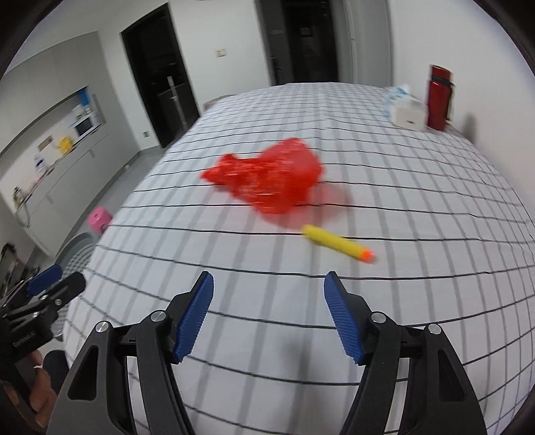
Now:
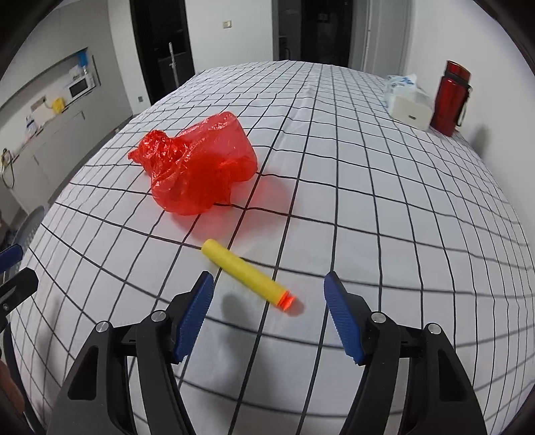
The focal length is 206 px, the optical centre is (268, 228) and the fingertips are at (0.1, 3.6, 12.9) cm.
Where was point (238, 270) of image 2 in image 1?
[336, 242]
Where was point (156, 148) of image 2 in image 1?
[239, 167]
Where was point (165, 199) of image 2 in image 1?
[267, 202]
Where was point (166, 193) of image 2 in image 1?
[269, 196]
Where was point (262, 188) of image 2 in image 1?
[324, 191]
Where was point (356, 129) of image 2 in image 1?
[371, 140]
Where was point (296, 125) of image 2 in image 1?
[326, 144]
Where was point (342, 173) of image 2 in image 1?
[372, 174]
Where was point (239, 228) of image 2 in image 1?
[322, 217]
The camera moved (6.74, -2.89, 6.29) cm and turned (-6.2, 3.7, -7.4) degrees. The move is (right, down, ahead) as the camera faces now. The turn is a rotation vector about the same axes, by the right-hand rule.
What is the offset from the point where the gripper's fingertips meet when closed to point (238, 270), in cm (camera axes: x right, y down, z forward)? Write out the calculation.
In image 1: (336, 242)
Lens distortion: small
Without the rotation = (336, 242) rotated by (6.2, -3.7, 7.4) degrees = (320, 227)
Parallax in x = 320 - 238 = 82 px
Pixels from centre = 320 - 268 = 52 px
Depth = (focal length × move right - pixels from centre × move ahead) / parallax = (206 × 6.74 - 52 × 6.29) / 82 = (1388.44 - 327.08) / 82 = 1061.36 / 82 = 12.9 cm
Right of the camera = (x - centre x) × depth / focal length = (238 - 268) × 12.9 / 206 = -1.9 cm
Down from the camera = (y - centre y) × depth / focal length = (270 - 228) × 12.9 / 206 = 2.6 cm
Offset = (right, down, depth) - fingertips = (-1.9, 2.6, 12.9) - (0.1, 3.6, 12.9) = (-2.0, -1.0, 0.0) cm
Between the fingers? maybe
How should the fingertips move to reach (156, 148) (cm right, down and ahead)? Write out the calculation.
In image 1: (239, 167)
Lens distortion: too large to triangulate
Depth by eye ≈ 16.3 cm
Right of the camera ≈ -10.6 cm
Down from the camera ≈ -7.6 cm
Offset = (right, down, depth) - fingertips = (-10.6, -7.6, 16.3) - (0.1, 3.6, 12.9) = (-10.7, -11.2, 3.4) cm
Between the fingers? no
